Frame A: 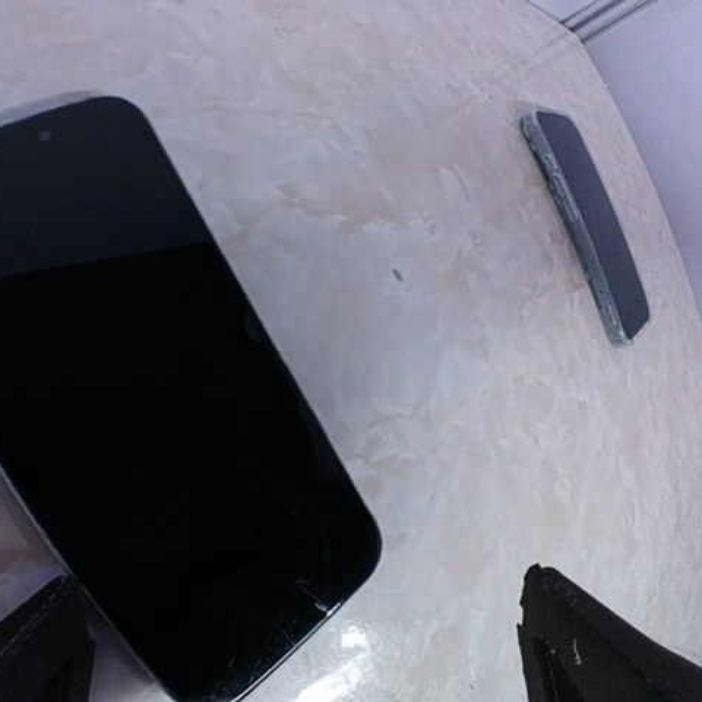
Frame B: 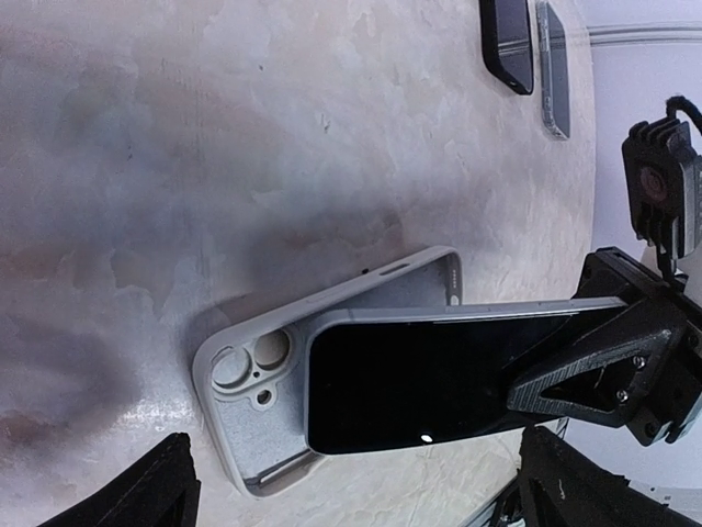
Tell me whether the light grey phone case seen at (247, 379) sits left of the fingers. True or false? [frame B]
True

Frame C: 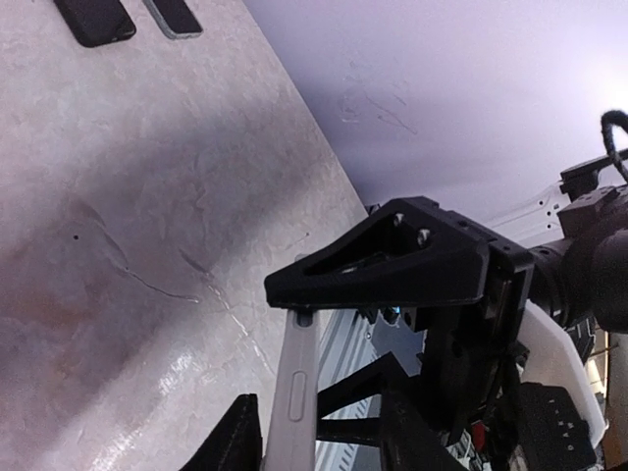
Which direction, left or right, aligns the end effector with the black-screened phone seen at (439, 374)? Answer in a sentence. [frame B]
Pretty sure it's right.

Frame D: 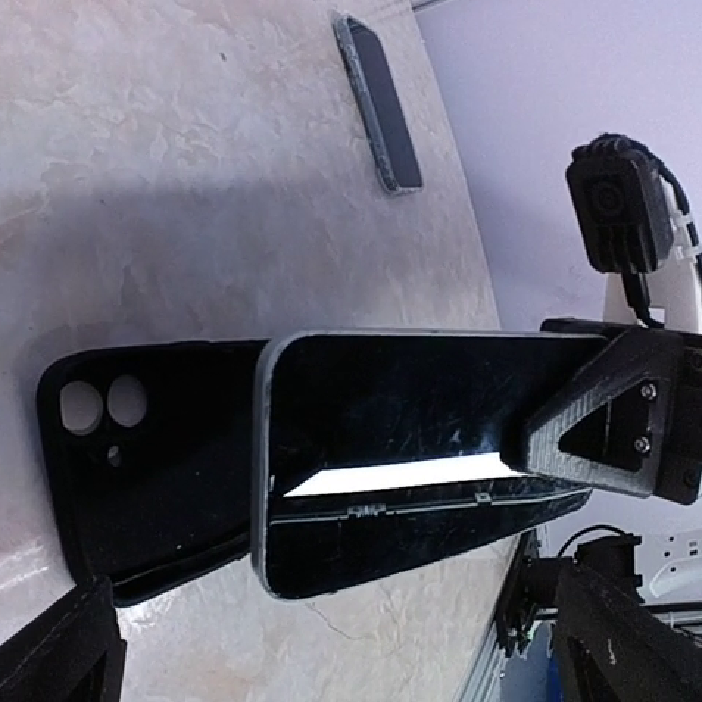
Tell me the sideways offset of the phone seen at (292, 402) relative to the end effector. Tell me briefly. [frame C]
Should be 0.7 centimeters left.

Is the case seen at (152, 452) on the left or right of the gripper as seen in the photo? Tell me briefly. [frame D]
My answer: left.

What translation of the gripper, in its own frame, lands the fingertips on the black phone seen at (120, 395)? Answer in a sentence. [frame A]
Travel 3.9 centimeters left, 3.1 centimeters up and 3.0 centimeters forward.

